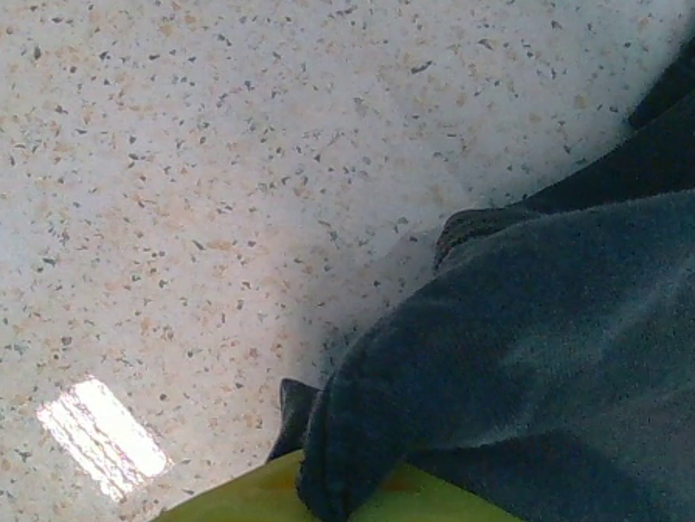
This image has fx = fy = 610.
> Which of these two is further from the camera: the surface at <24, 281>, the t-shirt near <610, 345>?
surface at <24, 281>
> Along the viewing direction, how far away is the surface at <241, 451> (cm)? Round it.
21
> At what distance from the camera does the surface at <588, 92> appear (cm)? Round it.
22
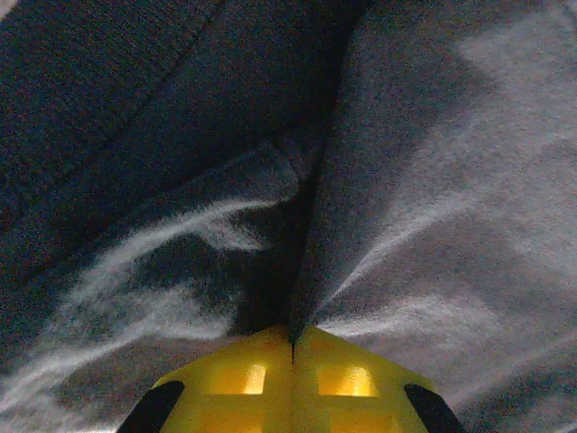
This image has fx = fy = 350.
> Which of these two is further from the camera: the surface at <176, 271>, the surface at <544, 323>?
surface at <544, 323>
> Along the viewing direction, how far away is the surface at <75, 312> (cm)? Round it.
7
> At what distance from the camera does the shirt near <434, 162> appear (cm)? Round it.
9
